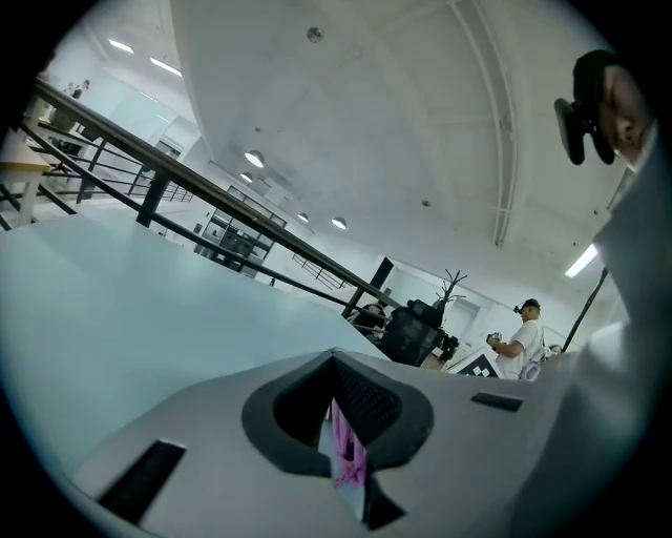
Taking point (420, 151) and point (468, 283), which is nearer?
point (420, 151)

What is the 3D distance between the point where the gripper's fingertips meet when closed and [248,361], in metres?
0.249

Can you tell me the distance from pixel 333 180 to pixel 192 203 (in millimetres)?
5180

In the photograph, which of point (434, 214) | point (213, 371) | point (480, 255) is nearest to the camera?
point (213, 371)

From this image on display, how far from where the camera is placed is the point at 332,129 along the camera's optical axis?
8.707 feet

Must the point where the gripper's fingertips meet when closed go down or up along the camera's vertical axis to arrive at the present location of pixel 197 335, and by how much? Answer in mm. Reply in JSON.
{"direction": "down", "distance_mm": 70}

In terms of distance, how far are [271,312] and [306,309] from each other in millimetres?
240

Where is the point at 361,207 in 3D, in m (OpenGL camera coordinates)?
(0.852, 1.922, -4.868)

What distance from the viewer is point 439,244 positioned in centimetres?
358.3

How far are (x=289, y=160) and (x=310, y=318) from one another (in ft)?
16.656

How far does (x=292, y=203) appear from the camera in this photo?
20.631ft

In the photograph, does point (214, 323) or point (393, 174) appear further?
point (393, 174)

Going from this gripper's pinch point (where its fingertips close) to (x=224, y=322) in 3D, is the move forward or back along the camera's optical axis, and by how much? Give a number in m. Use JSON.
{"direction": "forward", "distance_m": 0.192}

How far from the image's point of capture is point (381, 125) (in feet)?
7.041

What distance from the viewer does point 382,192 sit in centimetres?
382.3

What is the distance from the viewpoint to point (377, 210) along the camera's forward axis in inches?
181.27

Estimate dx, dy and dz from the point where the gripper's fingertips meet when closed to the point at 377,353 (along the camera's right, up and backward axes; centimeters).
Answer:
(18.5, -34.2, -55.0)

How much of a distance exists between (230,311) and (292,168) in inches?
213.04

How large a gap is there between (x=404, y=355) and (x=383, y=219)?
4.313 metres

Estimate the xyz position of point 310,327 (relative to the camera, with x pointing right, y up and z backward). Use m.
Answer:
(-0.091, -0.220, -0.555)

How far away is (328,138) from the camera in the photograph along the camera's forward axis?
2919 mm

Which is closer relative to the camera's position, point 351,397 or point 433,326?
point 351,397

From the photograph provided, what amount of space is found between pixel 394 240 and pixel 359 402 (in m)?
4.765

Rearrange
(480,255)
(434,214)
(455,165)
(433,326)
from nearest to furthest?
1. (433,326)
2. (455,165)
3. (480,255)
4. (434,214)

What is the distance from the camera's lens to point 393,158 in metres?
2.701

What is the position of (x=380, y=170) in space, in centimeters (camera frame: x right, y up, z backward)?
(102.3, 217.7, -317.6)

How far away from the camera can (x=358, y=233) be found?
5.323m
